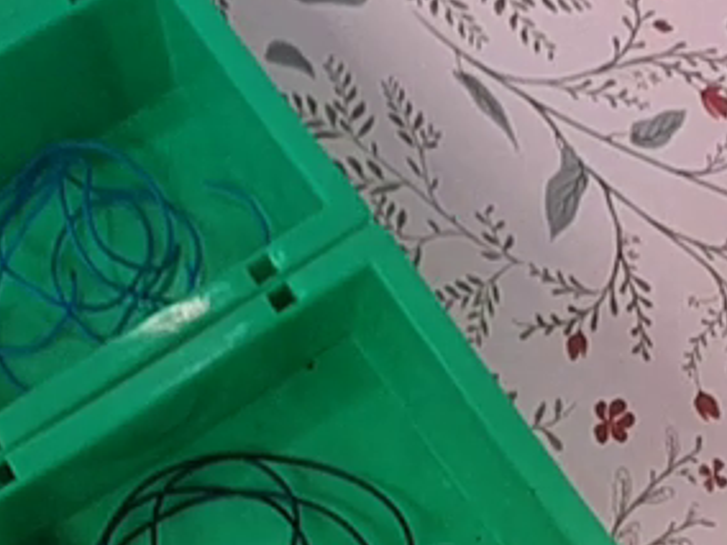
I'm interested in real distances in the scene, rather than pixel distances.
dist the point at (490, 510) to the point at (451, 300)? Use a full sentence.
Measured in 3D, the distance from the point at (490, 510) to the point at (451, 300) is 0.081 m.
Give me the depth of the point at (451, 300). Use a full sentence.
The range from the camera to the point at (451, 300) is 0.319 m.
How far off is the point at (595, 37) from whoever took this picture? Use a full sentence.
Relative to the camera, the point at (595, 37) sits at a depth of 0.361 m.
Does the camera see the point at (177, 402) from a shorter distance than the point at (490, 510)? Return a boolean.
True
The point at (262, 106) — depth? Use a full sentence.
Relative to the camera, the point at (262, 106) sits at a depth of 0.249 m.
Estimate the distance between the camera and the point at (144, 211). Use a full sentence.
Relative to the camera, the point at (144, 211) sits at a depth of 0.317 m.
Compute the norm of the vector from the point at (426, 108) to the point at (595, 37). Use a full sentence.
In the real scene, the point at (426, 108) and the point at (595, 37) are separated by 0.086 m, point to point.
